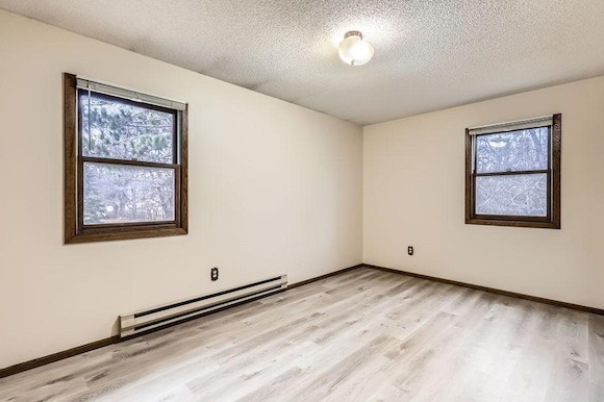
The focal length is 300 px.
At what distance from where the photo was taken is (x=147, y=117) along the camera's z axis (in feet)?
8.94

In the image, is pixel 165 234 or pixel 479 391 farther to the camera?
pixel 165 234

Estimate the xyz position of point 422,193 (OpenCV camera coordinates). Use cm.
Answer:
(175, -11, 440)

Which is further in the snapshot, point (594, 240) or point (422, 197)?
point (422, 197)

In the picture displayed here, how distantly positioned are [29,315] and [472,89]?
4582 millimetres

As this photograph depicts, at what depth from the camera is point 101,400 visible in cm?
173

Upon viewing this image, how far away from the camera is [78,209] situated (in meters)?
2.29

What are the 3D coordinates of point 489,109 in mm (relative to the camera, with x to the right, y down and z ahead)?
(2333, -1125, 3783)

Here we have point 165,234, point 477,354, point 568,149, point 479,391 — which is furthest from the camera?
point 568,149

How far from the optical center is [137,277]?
258 centimetres

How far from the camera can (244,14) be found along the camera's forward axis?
2.08 metres

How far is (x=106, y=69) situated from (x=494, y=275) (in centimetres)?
464

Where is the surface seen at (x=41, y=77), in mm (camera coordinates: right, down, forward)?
(-1875, -883, 2149)

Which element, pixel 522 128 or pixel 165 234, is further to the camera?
pixel 522 128

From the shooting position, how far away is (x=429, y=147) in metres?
4.32

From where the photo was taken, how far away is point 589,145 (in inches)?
122

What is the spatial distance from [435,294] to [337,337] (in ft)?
5.78

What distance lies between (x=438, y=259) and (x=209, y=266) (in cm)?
312

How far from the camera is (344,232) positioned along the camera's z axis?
4751 millimetres

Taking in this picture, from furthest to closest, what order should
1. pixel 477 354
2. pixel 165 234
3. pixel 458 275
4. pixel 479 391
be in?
pixel 458 275 → pixel 165 234 → pixel 477 354 → pixel 479 391

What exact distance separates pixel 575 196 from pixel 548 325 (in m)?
1.40

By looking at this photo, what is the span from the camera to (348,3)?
1.97 metres

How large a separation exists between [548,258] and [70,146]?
186 inches
